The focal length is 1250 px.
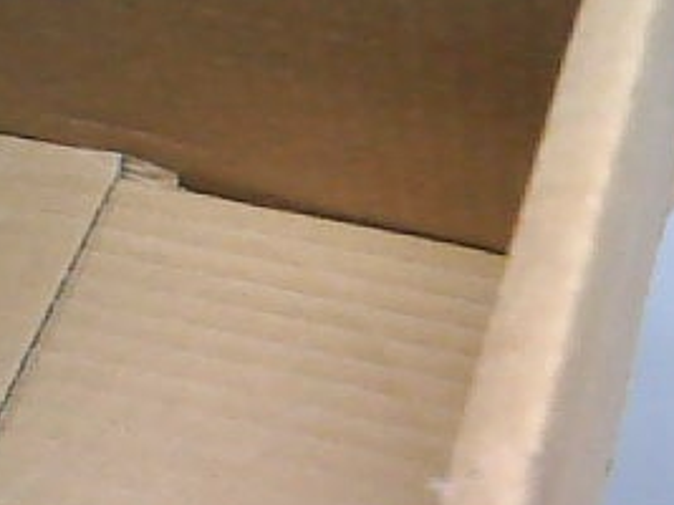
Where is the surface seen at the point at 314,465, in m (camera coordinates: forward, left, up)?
(0.313, 0.006, -0.054)

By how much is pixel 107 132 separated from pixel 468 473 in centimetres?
26.9

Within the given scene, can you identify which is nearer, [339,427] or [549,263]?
[549,263]

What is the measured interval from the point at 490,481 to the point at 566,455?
22mm

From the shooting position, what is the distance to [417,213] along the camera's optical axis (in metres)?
0.337

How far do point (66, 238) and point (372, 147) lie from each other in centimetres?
9.6

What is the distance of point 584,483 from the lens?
148 mm

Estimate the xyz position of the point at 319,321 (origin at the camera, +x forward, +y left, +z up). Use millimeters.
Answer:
(336, 5, -19)

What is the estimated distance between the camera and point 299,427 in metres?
0.320

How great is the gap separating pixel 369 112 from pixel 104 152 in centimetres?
9.2

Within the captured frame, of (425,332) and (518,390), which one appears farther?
(425,332)

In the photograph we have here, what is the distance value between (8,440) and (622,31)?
0.248 m

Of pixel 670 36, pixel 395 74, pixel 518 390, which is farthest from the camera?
pixel 395 74

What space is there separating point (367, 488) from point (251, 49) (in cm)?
11.0

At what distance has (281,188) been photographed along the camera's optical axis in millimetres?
347

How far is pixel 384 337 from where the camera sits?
331 millimetres

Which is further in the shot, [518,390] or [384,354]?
[384,354]

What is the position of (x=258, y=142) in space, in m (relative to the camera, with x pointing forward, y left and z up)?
(0.333, 0.020, 0.029)

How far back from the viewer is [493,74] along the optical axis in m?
0.279

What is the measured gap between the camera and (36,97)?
0.350 m

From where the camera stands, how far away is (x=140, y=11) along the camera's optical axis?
0.303 m

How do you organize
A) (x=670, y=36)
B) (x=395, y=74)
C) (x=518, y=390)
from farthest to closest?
(x=395, y=74) > (x=670, y=36) > (x=518, y=390)

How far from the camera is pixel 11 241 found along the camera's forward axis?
362 mm
